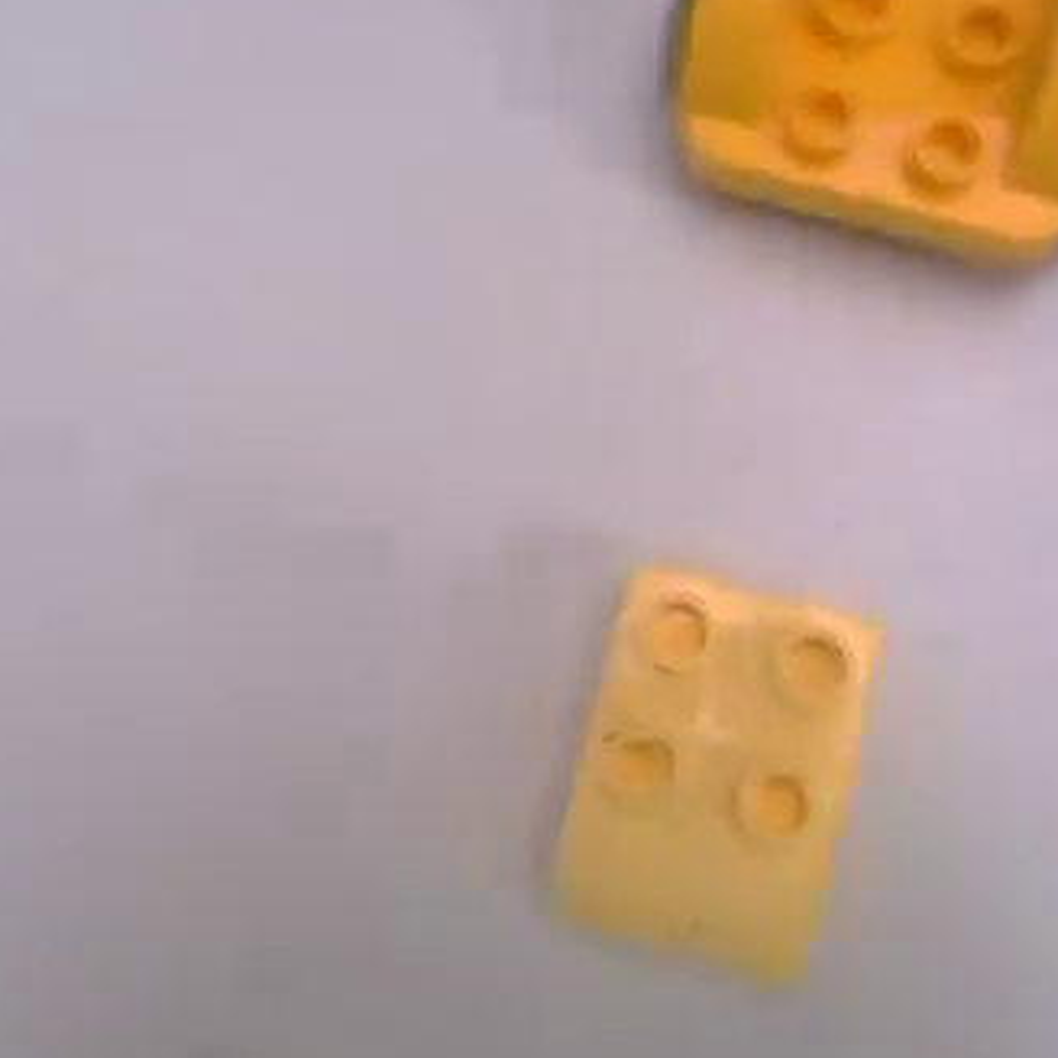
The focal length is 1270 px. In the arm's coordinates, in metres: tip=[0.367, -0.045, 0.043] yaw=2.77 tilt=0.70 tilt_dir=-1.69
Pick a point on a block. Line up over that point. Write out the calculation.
Block: at (716, 771)
Where the gripper would land: (636, 877)
Error right in the image ~ 0.010 m
Error up in the image ~ 0.011 m
Image right, in the arm's axes = (cos(yaw), sin(yaw)) = (cos(2.77), sin(2.77)) = (-0.932, 0.363)
Image up, in the arm's axes = (-sin(yaw), cos(yaw)) = (-0.363, -0.932)
Move = error right * image right + error up * image up = 0.010 * (-0.932, 0.363) + 0.011 * (-0.363, -0.932) = (-0.013, -0.007) m
Target = tip + move = (0.367, -0.045) + (-0.013, -0.007) = (0.354, -0.052) m
Distance to move = sqrt((-0.013)**2 + (-0.007)**2) = 0.015 m
Lined up before the move (within 0.02 m)? 0.015 < 0.02, so yes
